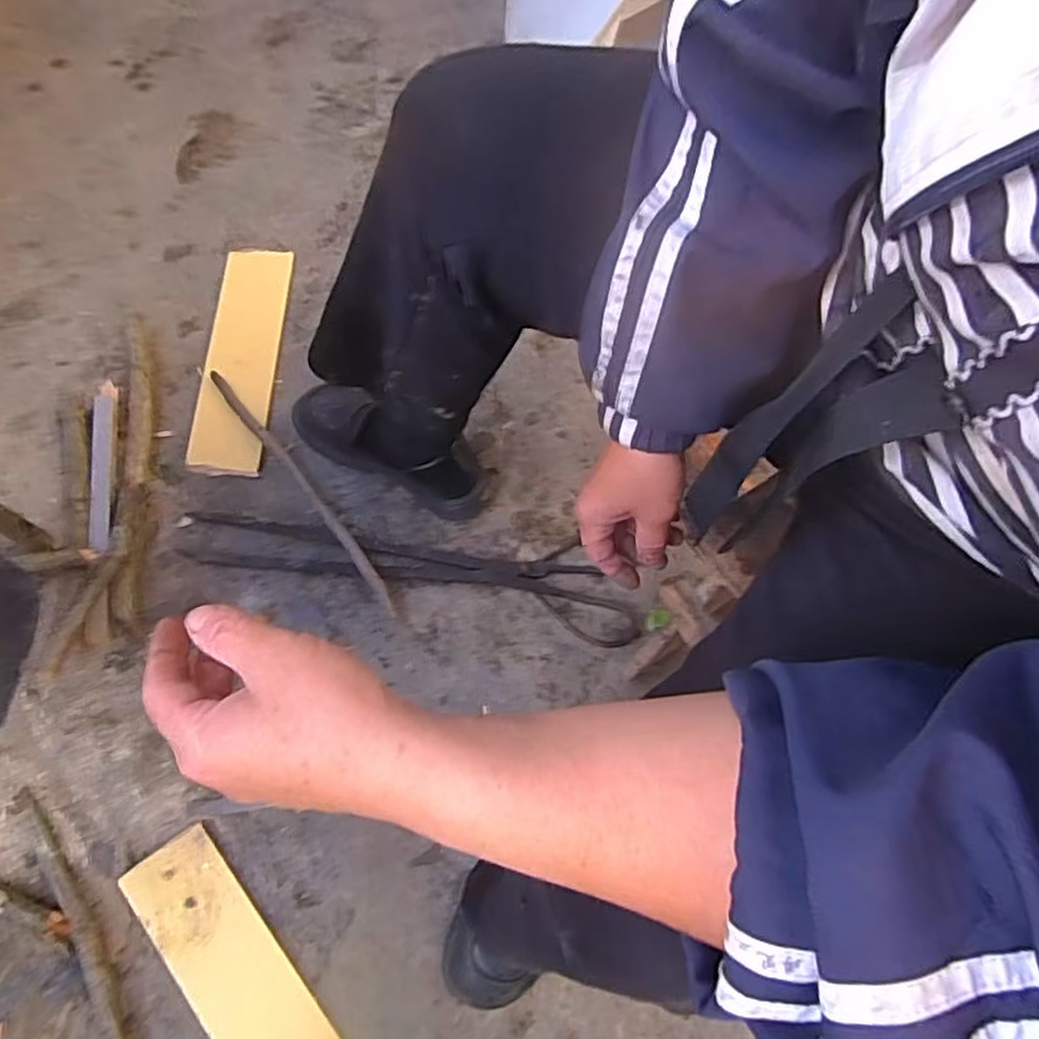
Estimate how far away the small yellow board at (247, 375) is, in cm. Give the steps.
Endpoints: (261, 249), (221, 475)
Actual size ≈ 28.0 cm
Size in the image = √((261 − 221)² + (475 − 249)²) = 230 px
Focal length ≈ 690 px
Distance from the camera = focal length × actual size / size in the image = 690 × 28.0 / 230 = 84.0 cm
